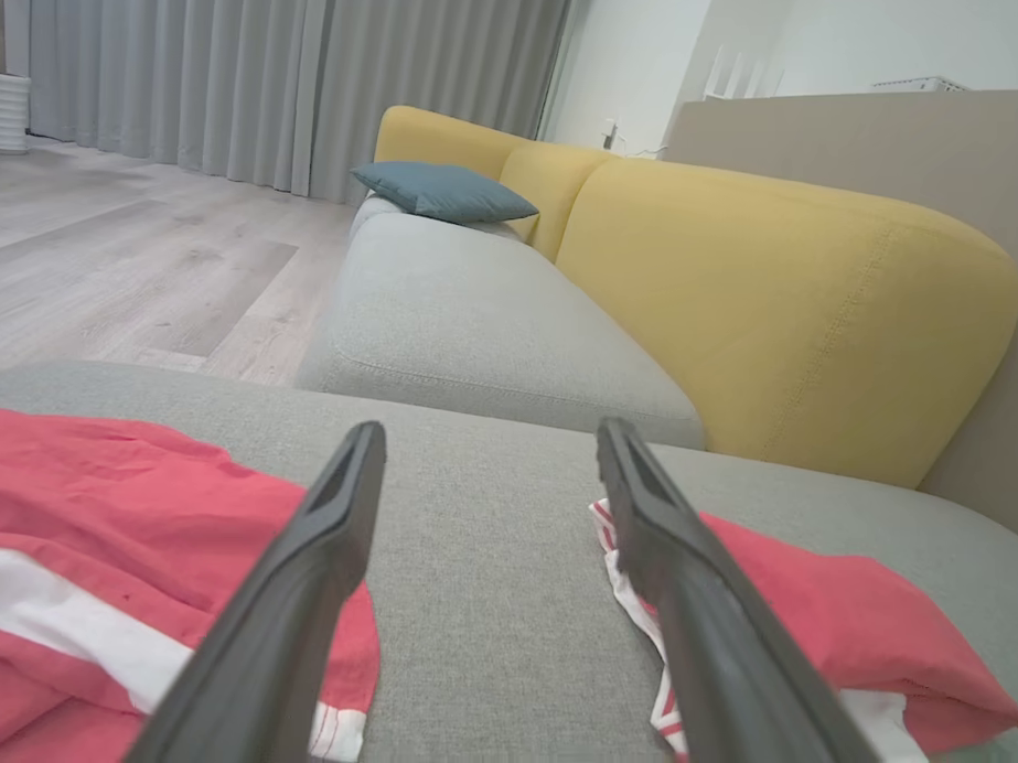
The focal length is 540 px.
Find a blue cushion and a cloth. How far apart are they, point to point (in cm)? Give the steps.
Blue cushion: pixel (446, 193), depth ~ 166.9 cm
Cloth: pixel (39, 544), depth ~ 20.6 cm
Difference across the image ~ 67.3 cm
Depth difference = 166.9 - 20.6 = 146.3 cm
Distance = sqrt(difference across the image**2 + depth difference**2) = sqrt(67.3**2 + 146.3**2) = 161.0 cm
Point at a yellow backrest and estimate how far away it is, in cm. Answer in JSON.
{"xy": [818, 301], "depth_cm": 67.3}
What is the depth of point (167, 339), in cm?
126.7
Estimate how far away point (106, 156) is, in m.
3.075
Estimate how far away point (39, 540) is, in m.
0.207
